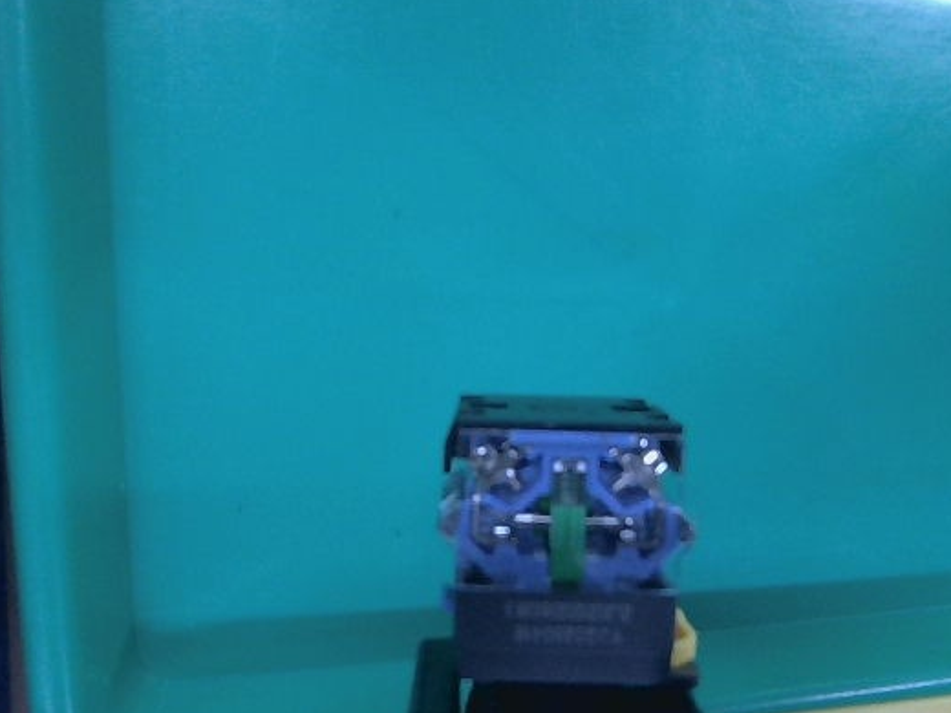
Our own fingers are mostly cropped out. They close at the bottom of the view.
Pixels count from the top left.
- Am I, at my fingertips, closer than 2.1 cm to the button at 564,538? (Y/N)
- N
